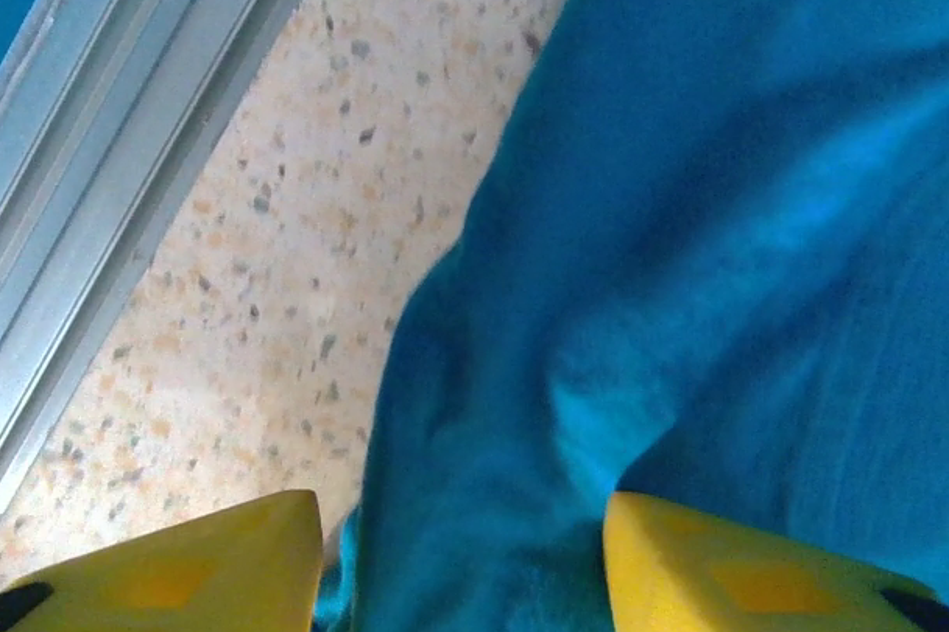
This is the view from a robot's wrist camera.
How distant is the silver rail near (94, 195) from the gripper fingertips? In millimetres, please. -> 86 mm
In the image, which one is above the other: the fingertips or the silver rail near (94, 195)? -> the silver rail near (94, 195)
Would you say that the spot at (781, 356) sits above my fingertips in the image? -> yes
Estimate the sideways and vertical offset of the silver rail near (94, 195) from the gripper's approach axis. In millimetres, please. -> 66 mm to the left / 41 mm up
